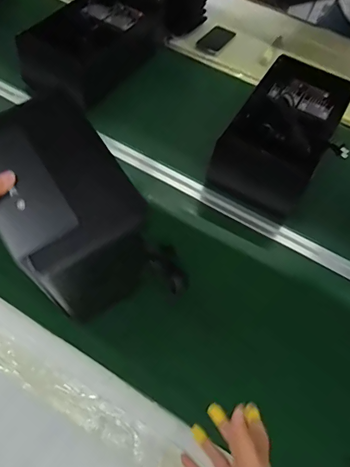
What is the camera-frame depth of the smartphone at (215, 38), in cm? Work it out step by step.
Opposite edges: (200, 51), (228, 29)
Real size across the view: about 10.4 cm
Size in pixels = sqrt((228 - 200)^2 + (51 - 29)^2) = 36 px
Focal length: about 420 px
Depth = focal length * real size / size in pixels = 420 * 10.4 / 36 = 121.3 cm
